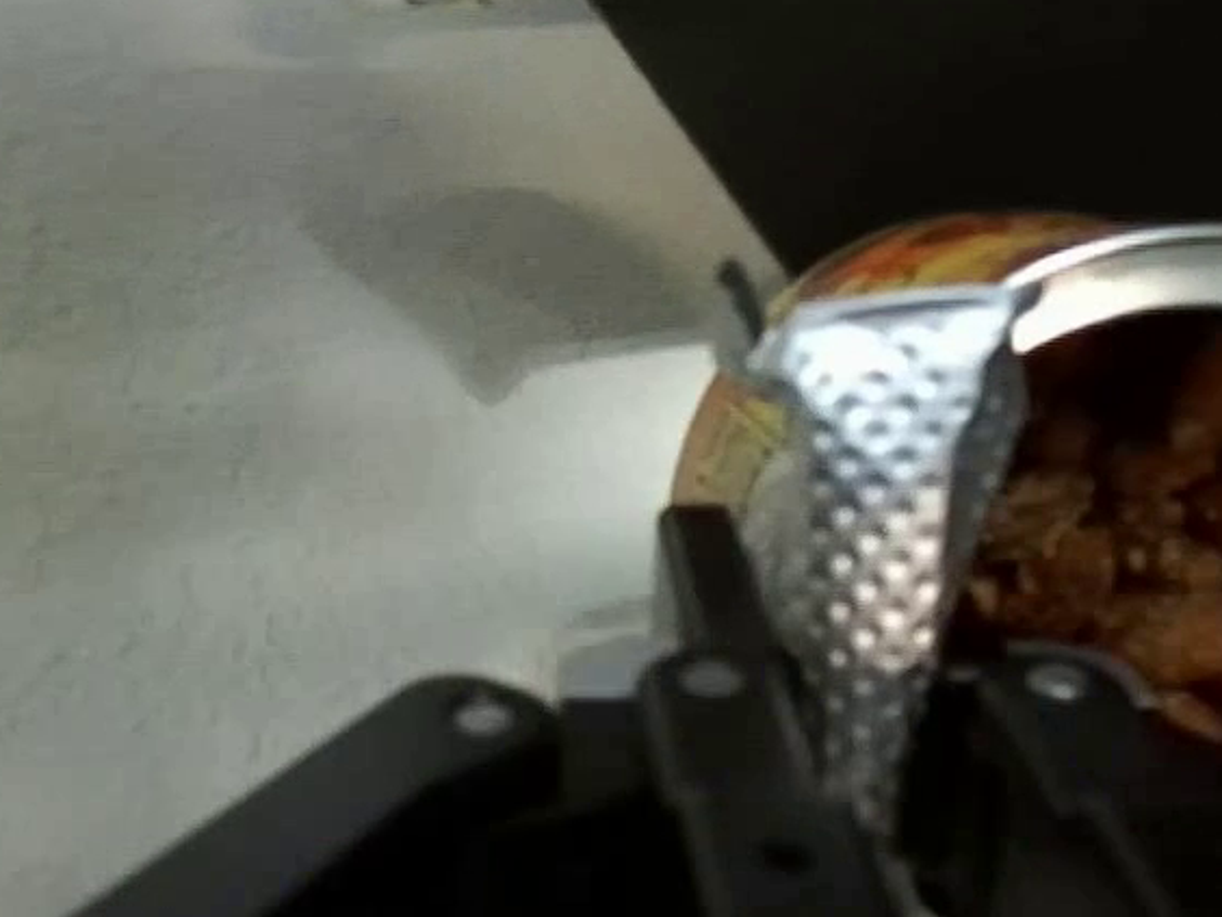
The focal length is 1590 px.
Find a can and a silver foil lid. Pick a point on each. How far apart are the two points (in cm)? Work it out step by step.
Can: at (1099, 272), depth: about 15.7 cm
Silver foil lid: at (895, 376), depth: about 14.4 cm
Difference across the image: about 2.6 cm
Depth difference = 15.7 - 14.4 = 1.3 cm
Straight-line distance = sqrt(difference across the image^2 + depth difference^2) = sqrt(2.6^2 + 1.3^2) = 2.9 cm
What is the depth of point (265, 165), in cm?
44.5
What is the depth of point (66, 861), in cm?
27.6
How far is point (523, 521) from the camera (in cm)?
36.2
